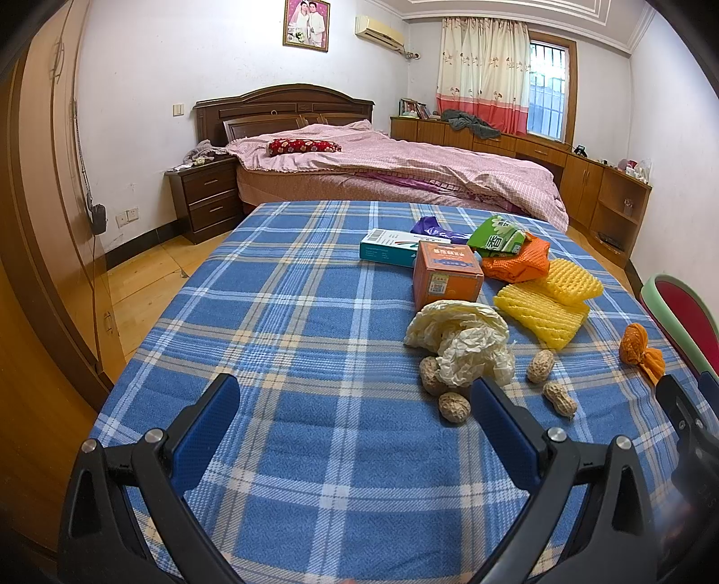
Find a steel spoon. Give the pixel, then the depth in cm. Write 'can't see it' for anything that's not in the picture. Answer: can't see it
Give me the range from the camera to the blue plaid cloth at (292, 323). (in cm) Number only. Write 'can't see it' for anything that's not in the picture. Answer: 20.1
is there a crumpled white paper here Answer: yes
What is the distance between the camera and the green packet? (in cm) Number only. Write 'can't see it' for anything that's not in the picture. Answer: 25.3
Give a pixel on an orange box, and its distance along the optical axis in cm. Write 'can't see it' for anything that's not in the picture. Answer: (447, 276), 18.4 centimeters
